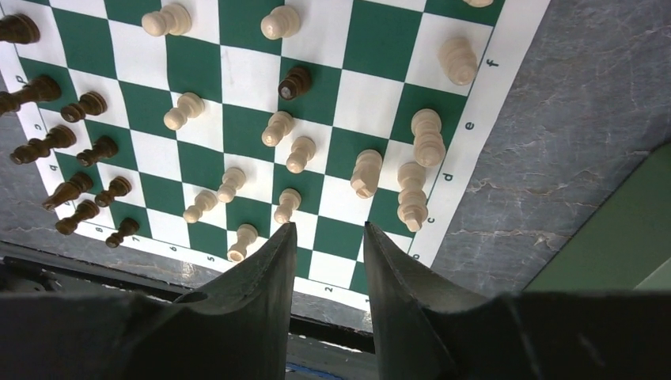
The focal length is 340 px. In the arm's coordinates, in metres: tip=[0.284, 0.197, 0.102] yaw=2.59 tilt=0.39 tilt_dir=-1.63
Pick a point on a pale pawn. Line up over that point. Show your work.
Pale pawn: at (168, 20)
Going straight down, the gripper lands at: (355, 148)
Offset right in the picture: about -0.102 m
Offset up in the picture: about 0.077 m
Picture right, in the arm's axes = (cos(yaw), sin(yaw)) = (cos(2.59), sin(2.59)) = (-0.852, 0.524)
Picture up, in the arm's axes = (-sin(yaw), cos(yaw)) = (-0.524, -0.852)
Move = offset right * picture right + offset up * picture up = -0.102 * (-0.852, 0.524) + 0.077 * (-0.524, -0.852) = (0.047, -0.119) m
New position = tip + move = (0.284, 0.197) + (0.047, -0.119) = (0.331, 0.078) m
Length of the move = sqrt(0.047^2 + (-0.119)^2) = 0.128 m
Lined up before moving (within 0.02 m)? 0.128 >= 0.02, so no
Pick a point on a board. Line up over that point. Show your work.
Board: at (364, 43)
Going straight down, the gripper lands at: (355, 148)
Offset right in the picture: about 0.004 m
Offset up in the picture: about 0.065 m
Picture right, in the arm's axes = (cos(yaw), sin(yaw)) = (cos(2.59), sin(2.59)) = (-0.852, 0.524)
Picture up, in the arm's axes = (-sin(yaw), cos(yaw)) = (-0.524, -0.852)
Move = offset right * picture right + offset up * picture up = 0.004 * (-0.852, 0.524) + 0.065 * (-0.524, -0.852) = (-0.037, -0.053) m
New position = tip + move = (0.284, 0.197) + (-0.037, -0.053) = (0.247, 0.144) m
Length of the move = sqrt((-0.037)^2 + (-0.053)^2) = 0.065 m
Lined up before moving (within 0.02 m)? 0.065 >= 0.02, so no
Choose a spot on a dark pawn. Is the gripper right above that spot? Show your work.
Dark pawn: at (59, 138)
Going straight down, the gripper lands at: (355, 148)
Offset right in the picture: about -0.221 m
Offset up in the picture: about -0.005 m, after correcting for the viewing angle (in raw pixels, the point is above the landing spot)
Picture right, in the arm's axes = (cos(yaw), sin(yaw)) = (cos(2.59), sin(2.59)) = (-0.852, 0.524)
Picture up, in the arm's axes = (-sin(yaw), cos(yaw)) = (-0.524, -0.852)
Move = offset right * picture right + offset up * picture up = -0.221 * (-0.852, 0.524) + (-0.005) * (-0.524, -0.852) = (0.191, -0.112) m
New position = tip + move = (0.284, 0.197) + (0.191, -0.112) = (0.475, 0.085) m
Length of the move = sqrt(0.191^2 + (-0.112)^2) = 0.221 m
Lined up (within 0.02 m)? 0.221 >= 0.02, so no
